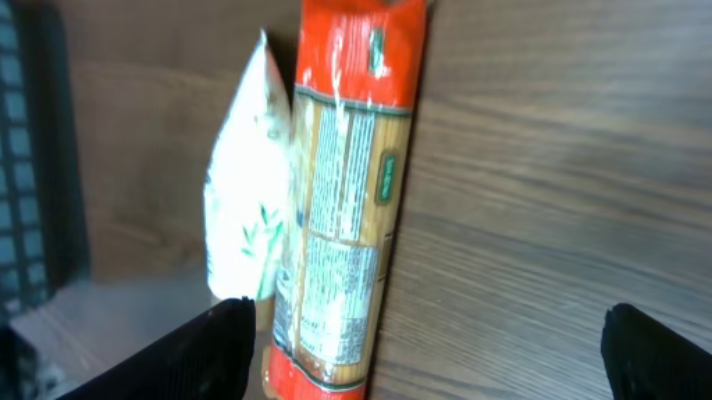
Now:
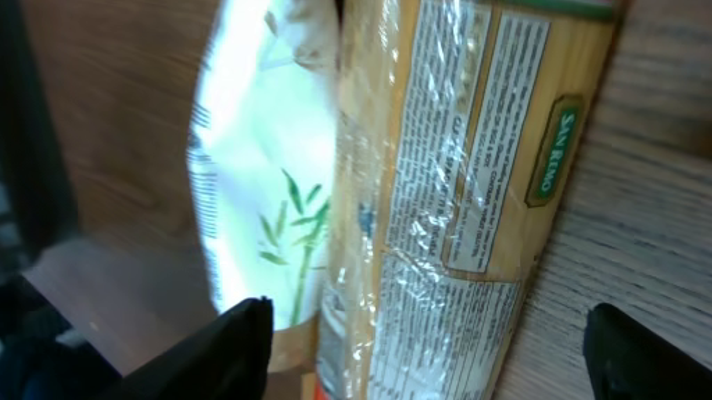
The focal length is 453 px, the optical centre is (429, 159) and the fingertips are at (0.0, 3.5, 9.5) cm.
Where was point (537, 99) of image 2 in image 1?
[374, 151]
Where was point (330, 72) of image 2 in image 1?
[285, 143]
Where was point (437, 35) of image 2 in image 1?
[328, 125]
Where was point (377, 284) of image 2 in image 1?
[305, 254]
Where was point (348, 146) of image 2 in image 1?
[292, 180]
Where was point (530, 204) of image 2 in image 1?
[378, 203]
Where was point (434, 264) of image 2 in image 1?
[332, 237]
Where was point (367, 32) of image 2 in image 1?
[301, 124]
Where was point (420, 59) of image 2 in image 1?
[322, 136]
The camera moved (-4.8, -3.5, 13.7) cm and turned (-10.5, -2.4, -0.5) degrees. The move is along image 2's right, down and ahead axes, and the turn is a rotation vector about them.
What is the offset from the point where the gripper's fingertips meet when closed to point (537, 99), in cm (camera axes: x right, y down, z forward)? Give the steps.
In image 1: (374, 151)
Lens distortion: small
Corrected for the turn = (374, 151) rotated by (10.5, 2.4, 0.5) degrees = (393, 67)
Shift in x = 393 − 537 = -144 px
Pixels from centre = 393 − 429 = -36 px
Depth = (focal length × move right − pixels from centre × move ahead) / shift = (453 × (-4.8) − (-36) × 13.7) / (-144) = (-2174.4 − (-493.2)) / (-144) = -1681.2 / (-144) = 11.7 cm
Right of the camera = (x − centre x) × depth / focal length = (537 − 429) × 11.7 / 453 = 2.8 cm
Down from the camera = (y − centre y) × depth / focal length = (99 − 159) × 11.7 / 453 = -1.5 cm
From the fingertips = (right, down, depth) − fingertips = (2.8, -1.5, 11.7) − (0.0, 3.5, 9.5) = (2.8, -5.0, 2.2) cm
Would the fingertips close on that exact spot? no
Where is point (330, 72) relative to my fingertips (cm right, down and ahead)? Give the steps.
In image 1: (285, 143)
Lens distortion: small
Corrected for the turn = (285, 143) rotated by (10.5, 2.4, 0.5) degrees = (303, 58)
Shift in x = 303 − 330 = -27 px
Pixels from centre = 303 − 429 = -126 px
Depth = (focal length × move right − pixels from centre × move ahead) / shift = (453 × (-4.8) − (-126) × 13.7) / (-27) = (-2174.4 − (-1726.2)) / (-27) = -448.2 / (-27) = 16.6 cm
Right of the camera = (x − centre x) × depth / focal length = (330 − 429) × 16.6 / 453 = -3.6 cm
Down from the camera = (y − centre y) × depth / focal length = (72 − 159) × 16.6 / 453 = -3.2 cm
From the fingertips = (right, down, depth) − fingertips = (-3.6, -3.2, 16.6) − (0.0, 3.5, 9.5) = (-3.6, -6.7, 7.1) cm
Would the fingertips close on that exact spot? no
